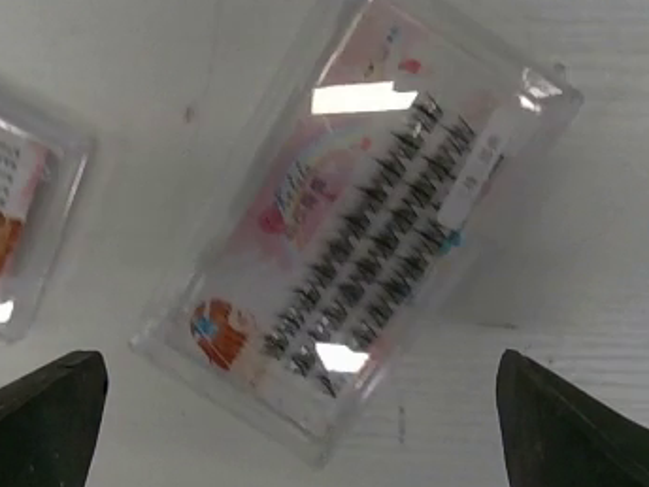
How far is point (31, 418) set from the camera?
11.3 cm

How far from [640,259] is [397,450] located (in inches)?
3.25

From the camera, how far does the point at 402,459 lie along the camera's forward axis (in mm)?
206

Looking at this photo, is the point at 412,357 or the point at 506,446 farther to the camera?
the point at 412,357

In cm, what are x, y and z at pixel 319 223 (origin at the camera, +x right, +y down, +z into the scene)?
(-0.1, -0.5, 19.4)

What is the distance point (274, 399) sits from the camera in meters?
0.208

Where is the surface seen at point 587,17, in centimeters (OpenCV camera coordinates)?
(6.1, -5.2, 17.3)

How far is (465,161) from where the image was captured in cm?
18.5

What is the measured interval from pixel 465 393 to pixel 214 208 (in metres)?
0.084

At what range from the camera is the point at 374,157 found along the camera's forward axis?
7.41 inches

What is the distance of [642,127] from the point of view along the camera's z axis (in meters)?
0.176

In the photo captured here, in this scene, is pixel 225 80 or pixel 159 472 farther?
pixel 159 472

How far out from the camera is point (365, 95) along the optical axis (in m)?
0.185

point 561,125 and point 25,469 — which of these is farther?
point 561,125

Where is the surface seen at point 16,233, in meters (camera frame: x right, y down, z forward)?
(-0.081, -0.003, 0.196)

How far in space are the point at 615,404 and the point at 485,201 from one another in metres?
0.065

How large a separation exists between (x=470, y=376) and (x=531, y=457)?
7.2 centimetres

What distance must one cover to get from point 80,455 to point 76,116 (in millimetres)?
99

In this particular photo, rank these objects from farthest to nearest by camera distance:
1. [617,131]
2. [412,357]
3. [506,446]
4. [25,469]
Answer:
[412,357]
[617,131]
[506,446]
[25,469]

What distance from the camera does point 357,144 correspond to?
18.8 centimetres

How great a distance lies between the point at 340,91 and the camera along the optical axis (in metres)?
0.186

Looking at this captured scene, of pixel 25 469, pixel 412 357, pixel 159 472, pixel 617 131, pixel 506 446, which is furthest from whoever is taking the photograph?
pixel 159 472

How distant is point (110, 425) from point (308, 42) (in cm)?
12.5
